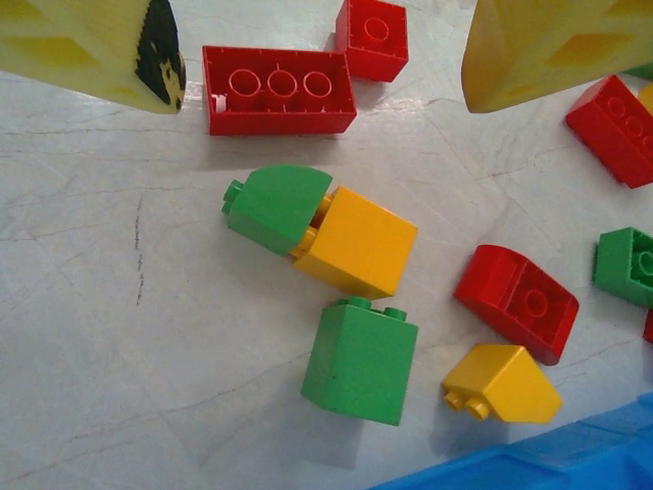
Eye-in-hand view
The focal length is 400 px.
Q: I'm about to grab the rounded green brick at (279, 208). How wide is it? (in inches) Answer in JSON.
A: {"value_in": 1.3}
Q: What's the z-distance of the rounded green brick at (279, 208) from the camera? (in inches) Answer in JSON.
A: {"value_in": 6.0}
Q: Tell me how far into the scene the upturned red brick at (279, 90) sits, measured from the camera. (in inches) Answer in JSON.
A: {"value_in": 6.9}
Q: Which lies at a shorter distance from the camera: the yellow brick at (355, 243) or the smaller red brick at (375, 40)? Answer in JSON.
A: {"value": "yellow brick"}
